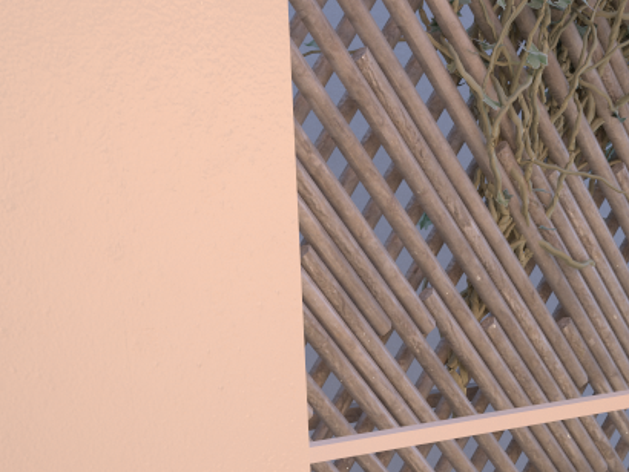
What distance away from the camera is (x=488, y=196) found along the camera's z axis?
108 inches

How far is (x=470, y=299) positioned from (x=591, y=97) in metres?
0.47

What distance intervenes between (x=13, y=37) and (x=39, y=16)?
0.04ft

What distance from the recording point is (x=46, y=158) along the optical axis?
464mm

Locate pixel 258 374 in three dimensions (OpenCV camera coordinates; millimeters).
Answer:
(-21, 48, 509)

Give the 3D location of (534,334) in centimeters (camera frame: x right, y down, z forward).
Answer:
(45, 19, 281)

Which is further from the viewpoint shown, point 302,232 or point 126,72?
point 302,232

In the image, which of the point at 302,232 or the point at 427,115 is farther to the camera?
the point at 427,115

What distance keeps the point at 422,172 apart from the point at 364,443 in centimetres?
195

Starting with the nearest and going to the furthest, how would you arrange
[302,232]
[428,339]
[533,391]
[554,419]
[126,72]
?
1. [126,72]
2. [554,419]
3. [302,232]
4. [533,391]
5. [428,339]

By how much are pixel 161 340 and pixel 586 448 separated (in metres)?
2.57

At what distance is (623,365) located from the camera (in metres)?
3.02

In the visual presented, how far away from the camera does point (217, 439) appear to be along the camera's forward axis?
1.63 ft

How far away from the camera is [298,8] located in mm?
2422

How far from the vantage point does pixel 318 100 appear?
2.43m

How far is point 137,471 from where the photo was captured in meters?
0.48

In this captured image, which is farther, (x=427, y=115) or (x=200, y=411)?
(x=427, y=115)

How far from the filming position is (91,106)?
476mm

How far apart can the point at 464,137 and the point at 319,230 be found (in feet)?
1.37

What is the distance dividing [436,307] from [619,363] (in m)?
0.61

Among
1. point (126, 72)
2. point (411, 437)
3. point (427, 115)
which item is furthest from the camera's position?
point (427, 115)

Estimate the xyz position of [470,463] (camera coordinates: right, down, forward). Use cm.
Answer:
(32, 42, 267)

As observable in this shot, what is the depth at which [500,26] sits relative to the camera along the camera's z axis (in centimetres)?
274
